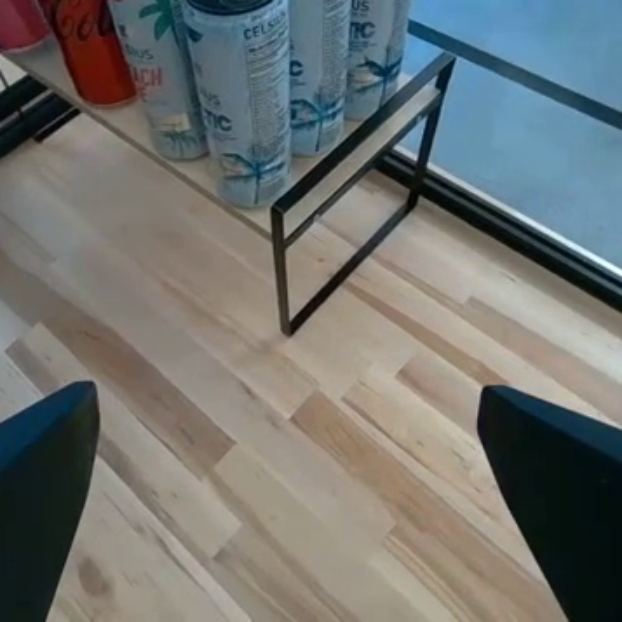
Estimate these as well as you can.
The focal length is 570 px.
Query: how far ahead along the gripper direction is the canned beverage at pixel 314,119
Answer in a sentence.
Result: In the pointing direction, the distance still to close between the jaws and the canned beverage at pixel 314,119 is 32.6 cm.
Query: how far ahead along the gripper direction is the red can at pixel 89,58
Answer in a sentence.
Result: In the pointing direction, the distance still to close between the jaws and the red can at pixel 89,58 is 38.4 cm.
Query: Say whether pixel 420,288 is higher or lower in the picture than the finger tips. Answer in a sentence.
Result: Pixel 420,288 is higher in the picture.
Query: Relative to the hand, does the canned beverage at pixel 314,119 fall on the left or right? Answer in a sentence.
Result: To reach the canned beverage at pixel 314,119, the hand has to go right.
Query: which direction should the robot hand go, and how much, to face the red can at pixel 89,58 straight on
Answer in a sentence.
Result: Aligning the claw with the red can at pixel 89,58 in the end effector's frame takes 13.7 cm left and 8.5 cm up.
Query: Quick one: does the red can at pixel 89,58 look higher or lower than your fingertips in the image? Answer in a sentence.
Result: In the image, the red can at pixel 89,58 appears higher than the fingertips.
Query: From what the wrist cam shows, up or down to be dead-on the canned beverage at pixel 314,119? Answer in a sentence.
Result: For pointing at the canned beverage at pixel 314,119, the required shift in the wrist image is up.
